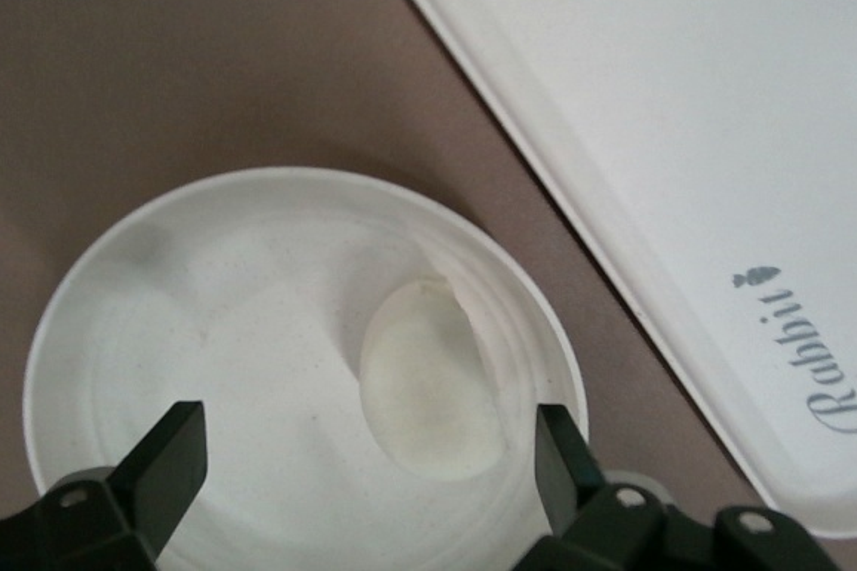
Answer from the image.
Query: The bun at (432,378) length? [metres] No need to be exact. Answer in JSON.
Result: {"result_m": 0.06}
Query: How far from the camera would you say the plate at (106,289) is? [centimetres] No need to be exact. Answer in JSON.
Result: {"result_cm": 20}
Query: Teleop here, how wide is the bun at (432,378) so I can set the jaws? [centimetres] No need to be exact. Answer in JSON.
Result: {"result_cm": 4}
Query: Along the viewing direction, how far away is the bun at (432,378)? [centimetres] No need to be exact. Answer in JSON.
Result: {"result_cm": 18}
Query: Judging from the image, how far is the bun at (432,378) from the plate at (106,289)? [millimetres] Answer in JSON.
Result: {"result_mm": 118}
